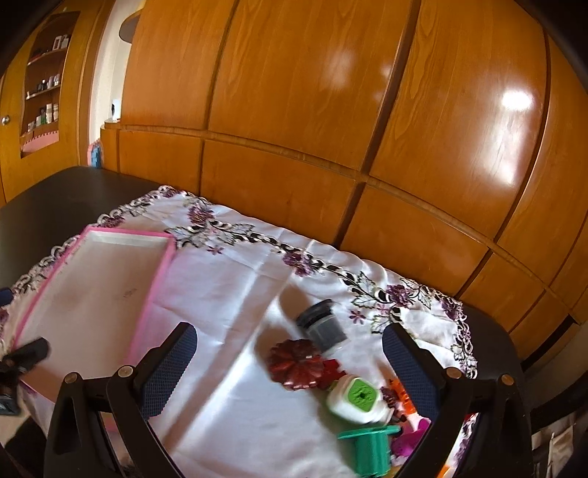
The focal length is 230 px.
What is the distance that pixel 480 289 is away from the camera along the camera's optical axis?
45.3cm

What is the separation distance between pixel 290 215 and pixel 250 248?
6.28 inches

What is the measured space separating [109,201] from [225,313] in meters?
0.437

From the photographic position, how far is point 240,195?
0.521 meters

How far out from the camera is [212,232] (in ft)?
1.325

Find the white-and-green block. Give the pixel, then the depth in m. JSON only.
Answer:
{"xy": [354, 399], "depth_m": 0.191}

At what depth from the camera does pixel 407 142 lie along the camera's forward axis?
1.163 ft

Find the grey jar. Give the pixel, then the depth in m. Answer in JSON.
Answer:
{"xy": [323, 325], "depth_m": 0.265}

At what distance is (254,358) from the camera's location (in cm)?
24.3

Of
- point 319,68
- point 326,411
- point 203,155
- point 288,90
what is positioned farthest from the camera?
point 203,155

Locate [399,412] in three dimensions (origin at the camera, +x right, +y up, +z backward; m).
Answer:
(0.142, -0.201, -0.214)

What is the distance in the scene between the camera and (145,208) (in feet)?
1.368

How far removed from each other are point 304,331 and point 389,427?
6.58 inches

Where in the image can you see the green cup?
(370, 447)

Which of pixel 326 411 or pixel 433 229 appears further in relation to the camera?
pixel 433 229

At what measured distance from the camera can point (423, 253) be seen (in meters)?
0.465

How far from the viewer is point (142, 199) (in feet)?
1.459

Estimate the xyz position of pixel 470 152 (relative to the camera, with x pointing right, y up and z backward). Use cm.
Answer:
(37.0, 21.3, -31.3)

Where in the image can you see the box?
(88, 283)

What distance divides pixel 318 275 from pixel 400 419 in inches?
10.57

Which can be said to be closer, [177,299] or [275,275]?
[177,299]
